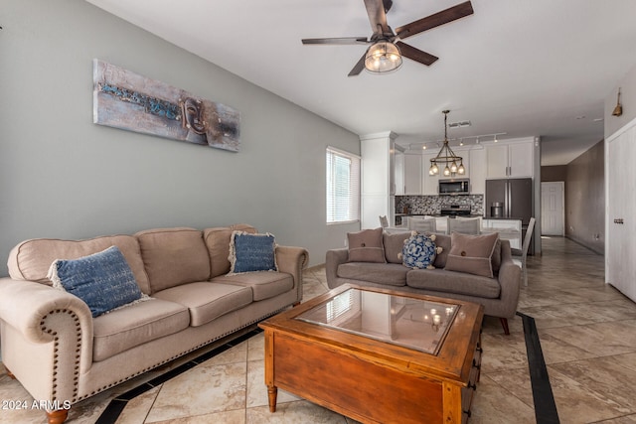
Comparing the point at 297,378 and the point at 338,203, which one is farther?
the point at 338,203

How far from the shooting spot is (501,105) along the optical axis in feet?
15.6

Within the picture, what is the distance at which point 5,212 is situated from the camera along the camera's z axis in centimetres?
208

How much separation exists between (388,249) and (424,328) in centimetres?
198

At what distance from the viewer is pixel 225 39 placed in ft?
9.73

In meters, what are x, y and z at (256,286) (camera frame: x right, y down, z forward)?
(-0.53, 0.65, 2.73)

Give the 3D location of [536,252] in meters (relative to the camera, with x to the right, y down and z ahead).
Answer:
(4.86, 0.91, 7.00)

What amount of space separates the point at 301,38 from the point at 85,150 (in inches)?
81.1

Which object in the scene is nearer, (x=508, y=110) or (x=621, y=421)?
(x=621, y=421)

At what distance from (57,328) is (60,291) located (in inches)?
7.3

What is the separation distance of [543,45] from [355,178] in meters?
4.01

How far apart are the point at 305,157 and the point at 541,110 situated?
151 inches

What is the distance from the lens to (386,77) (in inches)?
149

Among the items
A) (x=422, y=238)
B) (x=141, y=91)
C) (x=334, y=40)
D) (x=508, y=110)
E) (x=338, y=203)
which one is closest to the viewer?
(x=334, y=40)

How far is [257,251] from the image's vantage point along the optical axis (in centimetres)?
316

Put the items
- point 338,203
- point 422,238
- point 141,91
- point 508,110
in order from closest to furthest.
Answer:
point 141,91 < point 422,238 < point 508,110 < point 338,203

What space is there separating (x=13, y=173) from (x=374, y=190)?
18.2 ft

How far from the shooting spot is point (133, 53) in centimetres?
276

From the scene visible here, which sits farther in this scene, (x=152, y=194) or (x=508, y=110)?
(x=508, y=110)

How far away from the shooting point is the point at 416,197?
8.36 meters

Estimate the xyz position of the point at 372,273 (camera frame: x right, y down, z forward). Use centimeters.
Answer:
(58, 66, 338)

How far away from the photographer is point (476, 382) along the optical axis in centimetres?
175

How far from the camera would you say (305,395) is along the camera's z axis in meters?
1.61
